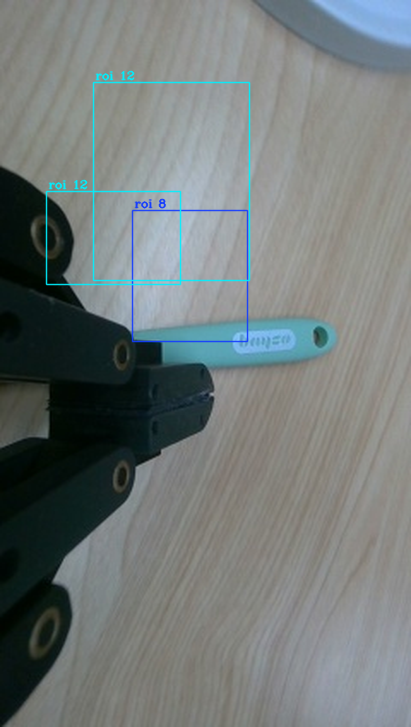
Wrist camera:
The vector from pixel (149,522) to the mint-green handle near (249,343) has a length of 6.3 cm.
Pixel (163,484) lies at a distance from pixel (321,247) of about 10.4 cm.
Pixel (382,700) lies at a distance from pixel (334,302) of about 15.9 cm.
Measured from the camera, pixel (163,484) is 11.5 cm away.
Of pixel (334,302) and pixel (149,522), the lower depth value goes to pixel (149,522).
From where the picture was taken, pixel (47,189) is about 10.4 cm away.
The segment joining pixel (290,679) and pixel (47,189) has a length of 17.9 cm.
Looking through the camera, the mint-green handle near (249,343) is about 12.2 cm away.
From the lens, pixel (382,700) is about 14.8 cm away.
